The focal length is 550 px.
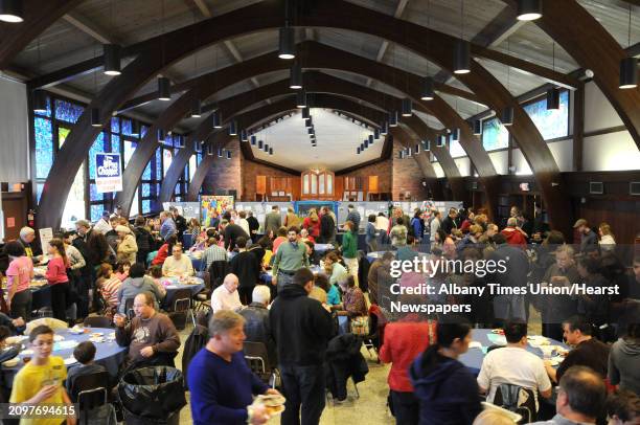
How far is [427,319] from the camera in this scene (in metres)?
4.19

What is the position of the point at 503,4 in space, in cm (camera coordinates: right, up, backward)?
(301, 340, -908)

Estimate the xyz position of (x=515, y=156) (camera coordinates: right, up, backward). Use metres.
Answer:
(5.58, 1.60, -15.84)

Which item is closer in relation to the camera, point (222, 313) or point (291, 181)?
point (222, 313)

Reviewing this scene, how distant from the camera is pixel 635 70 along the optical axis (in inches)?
287

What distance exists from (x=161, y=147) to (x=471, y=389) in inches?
851

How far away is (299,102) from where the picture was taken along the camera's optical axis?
15539 millimetres

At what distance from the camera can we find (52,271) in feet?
23.3

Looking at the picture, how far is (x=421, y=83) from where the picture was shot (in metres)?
14.5

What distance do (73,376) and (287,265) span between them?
3.74m

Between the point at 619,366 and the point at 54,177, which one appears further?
the point at 54,177

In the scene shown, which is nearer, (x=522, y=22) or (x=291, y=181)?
(x=522, y=22)

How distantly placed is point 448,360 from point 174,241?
8.30 m

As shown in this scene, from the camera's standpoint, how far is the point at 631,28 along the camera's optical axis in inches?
345

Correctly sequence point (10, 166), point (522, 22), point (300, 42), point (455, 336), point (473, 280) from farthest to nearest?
point (300, 42)
point (10, 166)
point (522, 22)
point (473, 280)
point (455, 336)

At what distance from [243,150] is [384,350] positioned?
24761mm

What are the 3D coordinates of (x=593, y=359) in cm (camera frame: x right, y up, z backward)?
(181, -97, -365)

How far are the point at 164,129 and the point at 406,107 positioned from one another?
6.85 meters

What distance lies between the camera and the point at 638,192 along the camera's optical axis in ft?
31.3

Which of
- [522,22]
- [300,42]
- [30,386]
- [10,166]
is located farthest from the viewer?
[300,42]

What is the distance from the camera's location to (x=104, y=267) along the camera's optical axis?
6.58 meters

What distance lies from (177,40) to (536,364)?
9.77 m

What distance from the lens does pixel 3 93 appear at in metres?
10.8
